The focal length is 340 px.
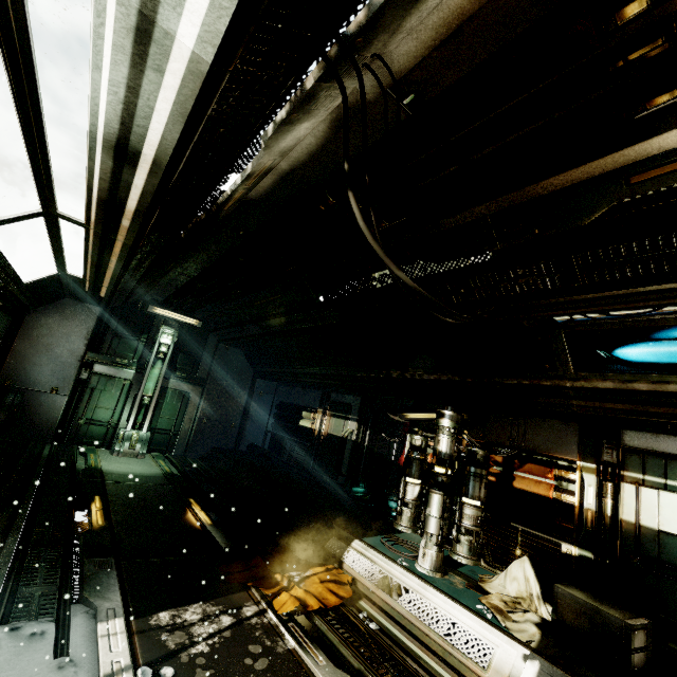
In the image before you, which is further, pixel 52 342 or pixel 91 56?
pixel 52 342

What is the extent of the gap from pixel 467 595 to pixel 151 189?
20.2ft

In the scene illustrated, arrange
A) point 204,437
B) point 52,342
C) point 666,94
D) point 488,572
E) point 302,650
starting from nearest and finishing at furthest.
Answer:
1. point 666,94
2. point 302,650
3. point 488,572
4. point 52,342
5. point 204,437

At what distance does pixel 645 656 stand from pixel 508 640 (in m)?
1.41

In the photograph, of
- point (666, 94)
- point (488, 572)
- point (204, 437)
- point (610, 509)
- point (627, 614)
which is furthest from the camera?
point (204, 437)

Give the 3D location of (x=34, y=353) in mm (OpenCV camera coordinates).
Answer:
(-8374, 422, 9320)

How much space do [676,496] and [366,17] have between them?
617 cm

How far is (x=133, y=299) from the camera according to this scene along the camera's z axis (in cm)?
1041

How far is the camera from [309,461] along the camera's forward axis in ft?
34.3

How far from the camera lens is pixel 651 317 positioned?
11.7 ft

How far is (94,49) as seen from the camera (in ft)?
6.19

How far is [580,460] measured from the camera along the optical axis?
5211mm

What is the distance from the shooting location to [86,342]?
10023mm

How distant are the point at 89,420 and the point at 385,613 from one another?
9.77m

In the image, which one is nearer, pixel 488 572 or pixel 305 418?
pixel 488 572

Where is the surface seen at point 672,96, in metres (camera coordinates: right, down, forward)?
(2.11, -1.53, 2.14)

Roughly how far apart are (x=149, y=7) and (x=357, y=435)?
8.84 m

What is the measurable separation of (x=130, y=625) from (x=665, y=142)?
6127mm

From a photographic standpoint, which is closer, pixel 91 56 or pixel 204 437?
pixel 91 56

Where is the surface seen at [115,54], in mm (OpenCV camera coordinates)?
(-1244, -1587, 1892)

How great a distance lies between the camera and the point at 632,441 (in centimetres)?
482

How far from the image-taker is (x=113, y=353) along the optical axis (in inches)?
411

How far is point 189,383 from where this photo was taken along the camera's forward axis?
1170cm
